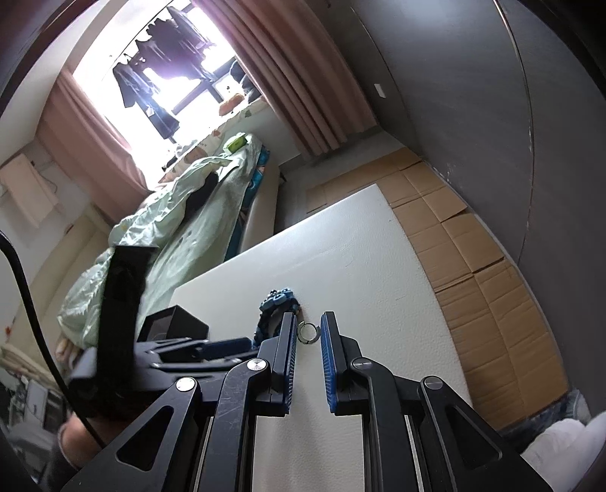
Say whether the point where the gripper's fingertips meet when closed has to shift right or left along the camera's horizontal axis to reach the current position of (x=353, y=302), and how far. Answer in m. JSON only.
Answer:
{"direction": "right", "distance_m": 0.040}

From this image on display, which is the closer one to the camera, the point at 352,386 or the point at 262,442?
the point at 352,386

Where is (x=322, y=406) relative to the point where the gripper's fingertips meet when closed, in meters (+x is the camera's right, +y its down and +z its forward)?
(0.011, 0.073, 0.022)

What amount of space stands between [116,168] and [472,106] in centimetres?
227.9

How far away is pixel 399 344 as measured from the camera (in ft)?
0.497

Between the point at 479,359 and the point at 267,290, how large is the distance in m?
0.510

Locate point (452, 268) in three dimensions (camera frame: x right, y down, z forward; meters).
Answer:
(0.426, 0.024, 0.589)

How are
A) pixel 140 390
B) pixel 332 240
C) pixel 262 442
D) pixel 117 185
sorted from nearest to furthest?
pixel 140 390
pixel 262 442
pixel 332 240
pixel 117 185

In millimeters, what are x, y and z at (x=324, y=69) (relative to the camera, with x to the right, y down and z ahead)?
(111, -1192, 1088)

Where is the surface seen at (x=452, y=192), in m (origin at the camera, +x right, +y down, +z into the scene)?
(0.572, -0.269, 0.760)

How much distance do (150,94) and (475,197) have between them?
2599 mm

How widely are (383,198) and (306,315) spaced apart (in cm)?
16.2

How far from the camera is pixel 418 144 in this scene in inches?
36.19

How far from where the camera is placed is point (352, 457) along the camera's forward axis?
112mm

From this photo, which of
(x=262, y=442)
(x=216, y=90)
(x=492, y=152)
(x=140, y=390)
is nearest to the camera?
(x=140, y=390)

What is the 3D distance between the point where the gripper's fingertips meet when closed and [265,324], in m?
0.106

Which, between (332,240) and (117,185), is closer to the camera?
(332,240)

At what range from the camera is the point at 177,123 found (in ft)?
5.777

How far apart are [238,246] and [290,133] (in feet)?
3.373

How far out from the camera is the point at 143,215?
3.614 feet

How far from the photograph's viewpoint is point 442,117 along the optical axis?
0.548 meters

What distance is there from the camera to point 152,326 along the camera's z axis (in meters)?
0.296

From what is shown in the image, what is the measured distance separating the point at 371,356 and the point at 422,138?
3.345 feet

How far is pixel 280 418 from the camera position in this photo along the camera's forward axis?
0.160 metres

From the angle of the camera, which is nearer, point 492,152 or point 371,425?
point 371,425

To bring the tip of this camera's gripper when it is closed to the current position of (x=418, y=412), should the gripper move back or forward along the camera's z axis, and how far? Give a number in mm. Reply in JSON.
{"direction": "back", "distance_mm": 73}

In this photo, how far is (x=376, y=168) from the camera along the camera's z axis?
113.8 centimetres
